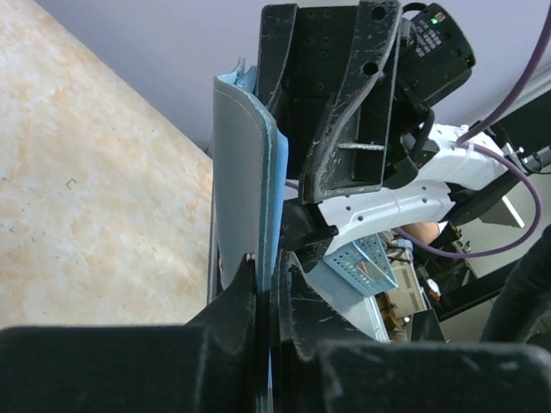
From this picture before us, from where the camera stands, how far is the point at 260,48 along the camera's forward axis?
0.734 feet

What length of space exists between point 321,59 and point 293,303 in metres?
0.172

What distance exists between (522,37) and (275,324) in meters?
0.812

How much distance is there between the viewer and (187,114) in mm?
717

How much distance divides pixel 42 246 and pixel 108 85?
1.027 ft

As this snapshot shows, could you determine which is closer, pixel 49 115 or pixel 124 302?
pixel 124 302

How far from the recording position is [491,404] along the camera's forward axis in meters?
0.031

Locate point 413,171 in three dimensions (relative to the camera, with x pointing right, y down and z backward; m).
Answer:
(0.121, -0.031, -0.348)

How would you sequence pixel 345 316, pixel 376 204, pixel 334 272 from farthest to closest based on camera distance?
pixel 334 272 → pixel 345 316 → pixel 376 204

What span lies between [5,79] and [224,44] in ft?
1.118

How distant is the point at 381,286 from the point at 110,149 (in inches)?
27.05

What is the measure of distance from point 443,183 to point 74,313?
457 millimetres

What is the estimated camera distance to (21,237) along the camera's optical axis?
31.9 centimetres

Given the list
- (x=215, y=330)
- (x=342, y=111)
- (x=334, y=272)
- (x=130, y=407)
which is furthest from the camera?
(x=334, y=272)

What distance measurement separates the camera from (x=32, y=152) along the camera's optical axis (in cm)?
37.8

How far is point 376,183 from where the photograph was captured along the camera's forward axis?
227 millimetres

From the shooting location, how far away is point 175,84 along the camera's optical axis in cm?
68.1

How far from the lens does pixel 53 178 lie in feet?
1.250

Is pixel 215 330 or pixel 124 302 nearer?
pixel 215 330

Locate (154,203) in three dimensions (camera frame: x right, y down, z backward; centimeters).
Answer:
(-15.4, -0.4, -49.7)

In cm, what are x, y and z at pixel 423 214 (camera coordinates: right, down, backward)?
(19.6, 1.0, -52.3)

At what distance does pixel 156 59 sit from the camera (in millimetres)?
651

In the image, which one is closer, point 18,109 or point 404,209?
point 18,109
